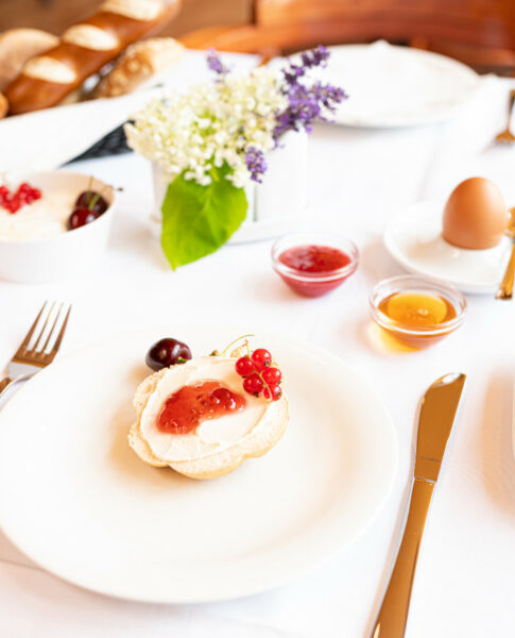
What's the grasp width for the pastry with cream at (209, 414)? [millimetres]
85 mm, roughly.
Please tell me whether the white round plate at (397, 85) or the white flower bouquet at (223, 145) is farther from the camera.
The white round plate is more distant.
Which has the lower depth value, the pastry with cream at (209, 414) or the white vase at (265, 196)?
The nearer one is the pastry with cream.
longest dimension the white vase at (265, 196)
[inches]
It's 5.0 in long.
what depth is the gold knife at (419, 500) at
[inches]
Close to 22.2 in.
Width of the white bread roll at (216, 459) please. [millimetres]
Close to 81 mm.
